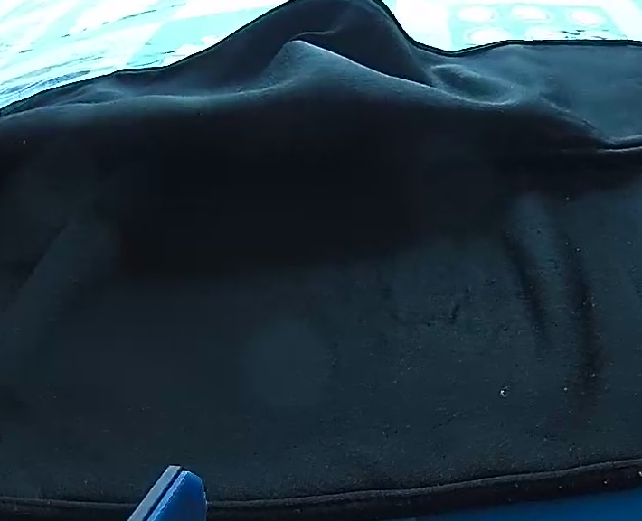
From the viewpoint of this photo, the point at <58, 352> is 190mm away.
From the viewpoint of this photo, the point at <220, 381> is 178mm away.
From the viewpoint of this photo, the point at <508, 127> is 231mm away.
From the viewpoint of this photo, the point at <124, 194> is 248mm away.
From the viewpoint of this photo, the point at <140, 11> is 547mm away.
From the viewpoint of this photo, the point at <316, 348> is 183mm away.
